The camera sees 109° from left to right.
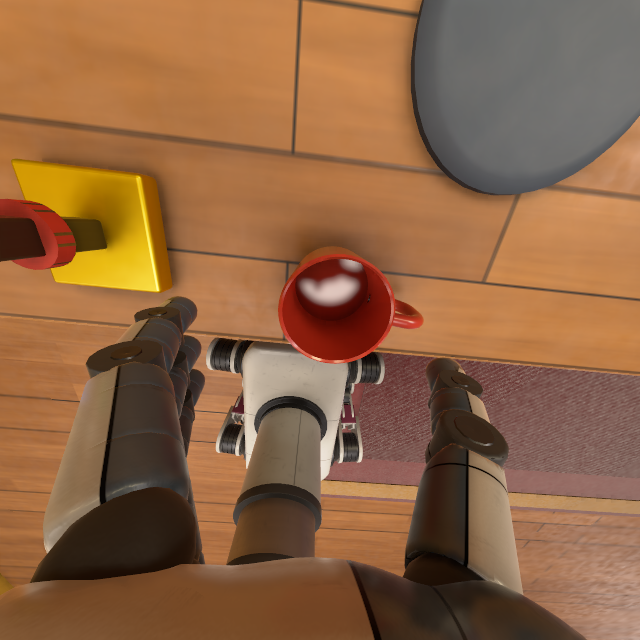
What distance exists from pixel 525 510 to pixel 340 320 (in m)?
2.605

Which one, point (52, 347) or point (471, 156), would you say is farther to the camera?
point (52, 347)

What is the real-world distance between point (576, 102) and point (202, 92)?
27.7cm

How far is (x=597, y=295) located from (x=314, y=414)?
0.531 meters

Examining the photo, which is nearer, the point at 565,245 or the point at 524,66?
the point at 524,66

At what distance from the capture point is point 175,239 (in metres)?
0.217

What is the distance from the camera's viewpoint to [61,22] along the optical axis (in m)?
0.160

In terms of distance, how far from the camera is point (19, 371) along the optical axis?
3.993 feet

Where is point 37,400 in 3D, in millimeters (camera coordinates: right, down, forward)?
(-1627, 464, 1297)

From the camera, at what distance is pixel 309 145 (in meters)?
0.188

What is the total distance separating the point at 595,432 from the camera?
52.82 inches

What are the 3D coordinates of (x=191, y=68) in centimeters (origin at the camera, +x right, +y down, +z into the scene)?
(-9.7, -18.9, 16.9)

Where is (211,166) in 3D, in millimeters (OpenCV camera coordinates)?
(-93, -132, 194)

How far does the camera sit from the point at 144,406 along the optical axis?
0.164 feet

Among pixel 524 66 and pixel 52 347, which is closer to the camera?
pixel 524 66

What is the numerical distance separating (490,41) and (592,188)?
155 mm

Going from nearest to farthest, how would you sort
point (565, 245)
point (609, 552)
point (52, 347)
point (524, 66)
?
point (524, 66) < point (565, 245) < point (52, 347) < point (609, 552)

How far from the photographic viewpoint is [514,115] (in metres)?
0.165

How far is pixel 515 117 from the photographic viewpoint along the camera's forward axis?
0.165m

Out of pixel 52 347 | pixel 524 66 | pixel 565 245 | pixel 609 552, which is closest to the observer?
pixel 524 66

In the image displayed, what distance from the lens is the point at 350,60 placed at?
168mm

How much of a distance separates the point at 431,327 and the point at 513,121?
179 mm

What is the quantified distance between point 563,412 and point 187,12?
1997 millimetres
